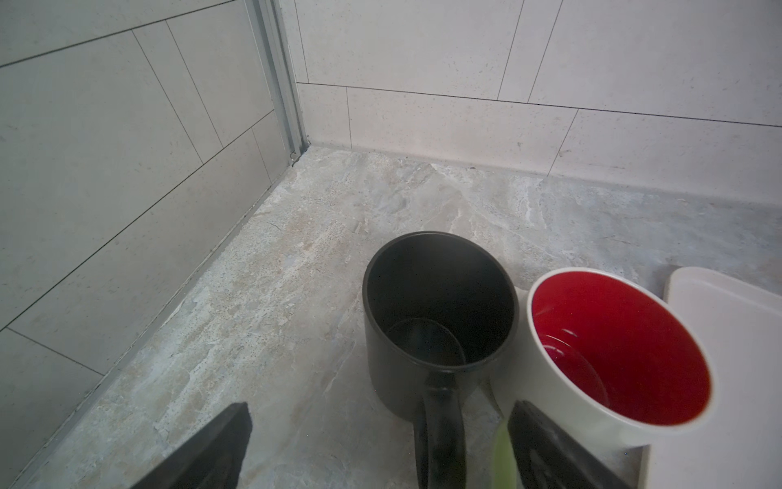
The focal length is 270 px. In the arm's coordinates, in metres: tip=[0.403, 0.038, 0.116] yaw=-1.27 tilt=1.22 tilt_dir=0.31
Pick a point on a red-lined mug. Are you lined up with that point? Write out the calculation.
Red-lined mug: pixel (613, 351)
Spot straight below the gripper: (379, 471)
Offset right in the picture ≈ 0.151 m
Offset up in the picture ≈ 0.051 m
Picture right, in the arm's axes = (cos(yaw), sin(yaw)) = (cos(-1.27), sin(-1.27)) = (0.296, -0.955)
Picture up, in the arm's axes = (-sin(yaw), cos(yaw)) = (0.955, 0.296)
Move = offset right × picture right + offset up × picture up = 0.151 × (0.296, -0.955) + 0.051 × (0.955, 0.296) = (0.093, -0.129) m
Goal = tip + move = (0.403, 0.038) + (0.093, -0.129) = (0.496, -0.091) m
Distance to move = √(0.093² + (-0.129)²) = 0.159 m
Lined up (within 0.02 m)? 0.159 ≥ 0.02, so no
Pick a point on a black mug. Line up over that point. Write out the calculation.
Black mug: pixel (440, 322)
Spot straight below the gripper: (379, 471)
Offset right in the picture ≈ 0.052 m
Offset up in the picture ≈ 0.093 m
Picture right, in the arm's axes = (cos(yaw), sin(yaw)) = (cos(-1.27), sin(-1.27)) = (0.296, -0.955)
Picture up, in the arm's axes = (-sin(yaw), cos(yaw)) = (0.955, 0.296)
Move = offset right × picture right + offset up × picture up = 0.052 × (0.296, -0.955) + 0.093 × (0.955, 0.296) = (0.104, -0.022) m
Goal = tip + move = (0.403, 0.038) + (0.104, -0.022) = (0.507, 0.016) m
Distance to move = √(0.104² + (-0.022)²) = 0.106 m
Lined up before the move (within 0.02 m)? 0.106 ≥ 0.02, so no
